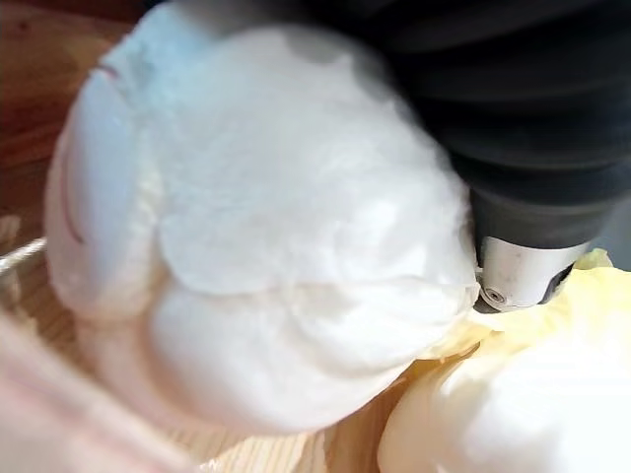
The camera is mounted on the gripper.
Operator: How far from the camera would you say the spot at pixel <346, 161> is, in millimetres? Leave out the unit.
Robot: 67
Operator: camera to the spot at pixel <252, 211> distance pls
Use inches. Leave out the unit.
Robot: 2.6
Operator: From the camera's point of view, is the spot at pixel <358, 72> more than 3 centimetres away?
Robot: yes
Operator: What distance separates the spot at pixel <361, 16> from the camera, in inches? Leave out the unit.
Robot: 2.2
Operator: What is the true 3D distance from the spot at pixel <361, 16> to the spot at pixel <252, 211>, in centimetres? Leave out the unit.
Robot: 4.3
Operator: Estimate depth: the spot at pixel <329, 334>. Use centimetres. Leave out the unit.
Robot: 7.3
